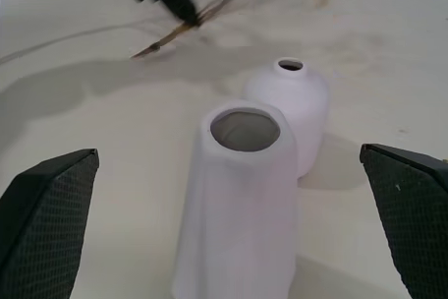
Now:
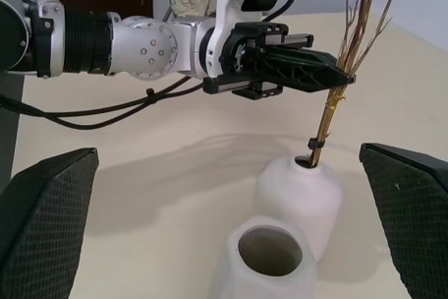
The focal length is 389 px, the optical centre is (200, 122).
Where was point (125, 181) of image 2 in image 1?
[107, 108]
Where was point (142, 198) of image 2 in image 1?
[126, 123]
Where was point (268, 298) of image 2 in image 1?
[246, 177]
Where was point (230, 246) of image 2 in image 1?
[202, 129]
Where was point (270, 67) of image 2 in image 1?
moved
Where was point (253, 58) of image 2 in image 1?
moved
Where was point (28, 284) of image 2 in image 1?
on the gripper
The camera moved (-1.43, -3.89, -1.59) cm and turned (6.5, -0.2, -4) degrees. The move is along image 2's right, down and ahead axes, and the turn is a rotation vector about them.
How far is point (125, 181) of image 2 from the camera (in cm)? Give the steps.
Same point in image 1: (107, 108)
Lens distortion: small
Without the rotation = (107, 108) rotated by (-6.5, 0.2, 4) degrees = (108, 146)
Shift in y = 146 − 181 = -35 px
Pixels from centre = 146 − 122 = 24 px
Depth = (focal length × move down − pixels from centre × move ahead) ÷ shift = (389 × (-3.89) − 24 × (-1.59)) ÷ (-35) = (-1513.21 − (-38.16)) ÷ (-35) = -1475.05 ÷ (-35) = 42.1 cm
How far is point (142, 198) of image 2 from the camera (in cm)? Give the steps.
Same point in image 1: (126, 123)
Lens distortion: small
Without the rotation = (126, 123) rotated by (-6.5, 0.2, 4) degrees = (126, 162)
Shift in y = 162 − 198 = -36 px
Pixels from centre = 162 − 122 = 40 px
Depth = (focal length × move down − pixels from centre × move ahead) ÷ shift = (389 × (-3.89) − 40 × (-1.59)) ÷ (-36) = (-1513.21 − (-63.6)) ÷ (-36) = -1449.61 ÷ (-36) = 40.3 cm
